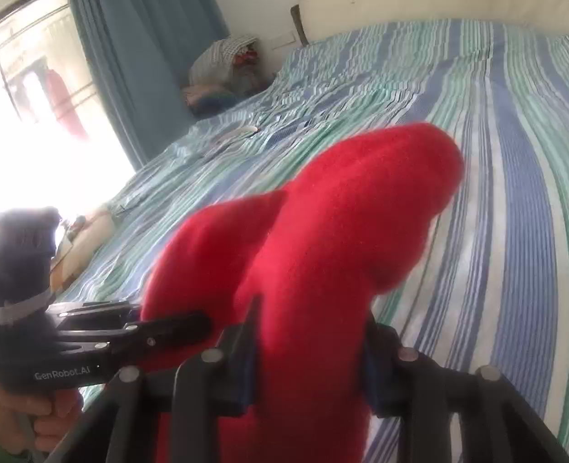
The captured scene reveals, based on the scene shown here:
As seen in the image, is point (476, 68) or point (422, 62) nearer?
point (476, 68)

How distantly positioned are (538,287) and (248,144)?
0.660 m

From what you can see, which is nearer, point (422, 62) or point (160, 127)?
point (422, 62)

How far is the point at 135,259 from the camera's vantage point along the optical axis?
17.66 inches

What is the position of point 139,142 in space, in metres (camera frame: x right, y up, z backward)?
(-0.969, 0.583, -1.621)

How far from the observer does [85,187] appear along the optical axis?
180.5cm

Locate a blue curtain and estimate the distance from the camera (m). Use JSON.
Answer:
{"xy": [135, 21], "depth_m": 1.356}

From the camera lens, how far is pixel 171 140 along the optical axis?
1.744 metres

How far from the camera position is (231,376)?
7.5 centimetres

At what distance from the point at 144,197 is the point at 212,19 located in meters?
2.004

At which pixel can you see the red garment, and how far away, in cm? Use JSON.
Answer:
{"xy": [340, 226], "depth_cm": 9.9}

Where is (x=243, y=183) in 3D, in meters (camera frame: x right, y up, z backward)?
(-0.073, 0.084, -0.493)

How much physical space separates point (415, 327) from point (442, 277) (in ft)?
0.166

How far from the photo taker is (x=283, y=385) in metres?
0.081

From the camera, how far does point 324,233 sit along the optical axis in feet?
0.327

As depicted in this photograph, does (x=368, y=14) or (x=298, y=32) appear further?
(x=298, y=32)

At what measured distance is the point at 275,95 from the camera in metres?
1.155

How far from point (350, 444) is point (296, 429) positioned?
20 mm

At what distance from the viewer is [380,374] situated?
0.234 feet
